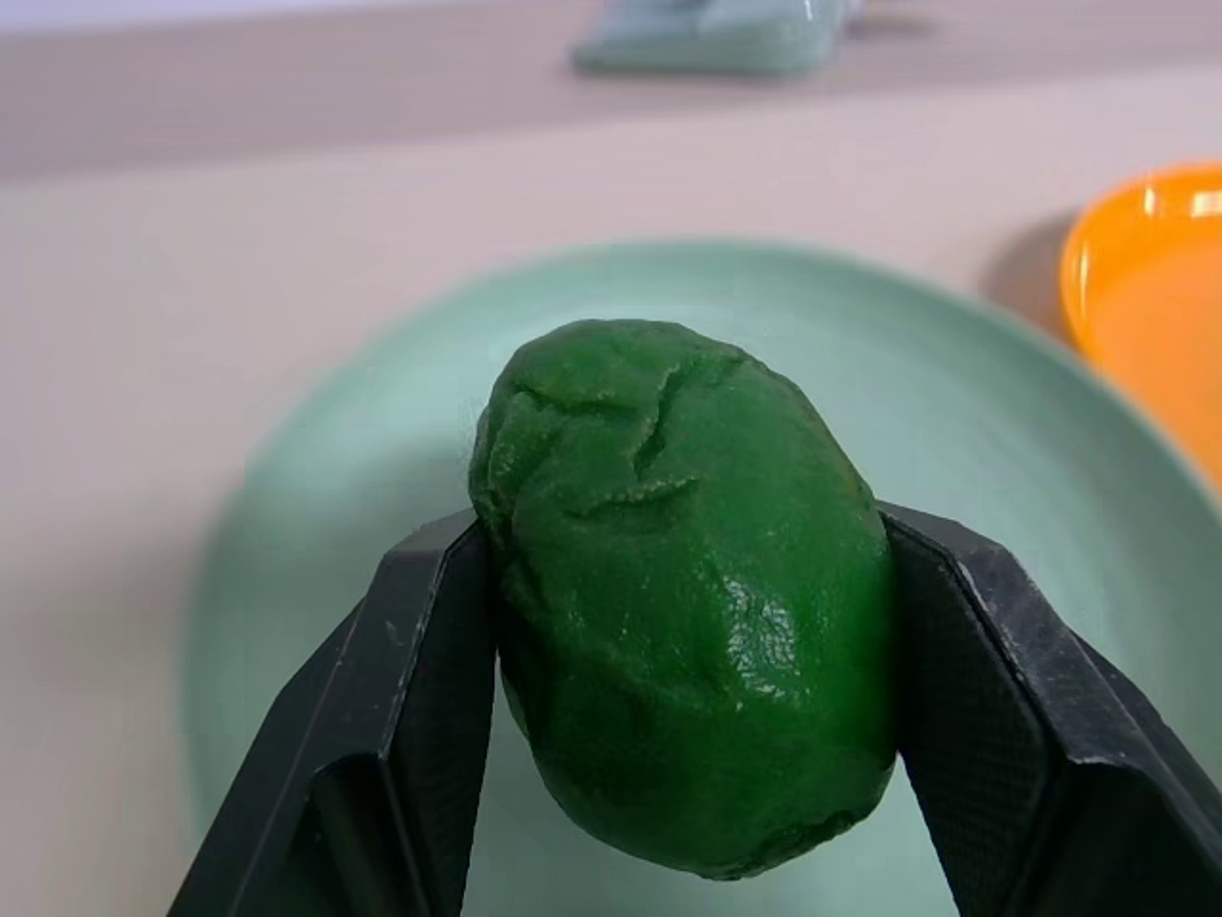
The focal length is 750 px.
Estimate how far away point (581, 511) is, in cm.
7.9
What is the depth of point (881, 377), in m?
0.192
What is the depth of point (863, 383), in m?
0.191
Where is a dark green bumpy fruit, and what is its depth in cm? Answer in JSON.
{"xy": [697, 629], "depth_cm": 7.1}
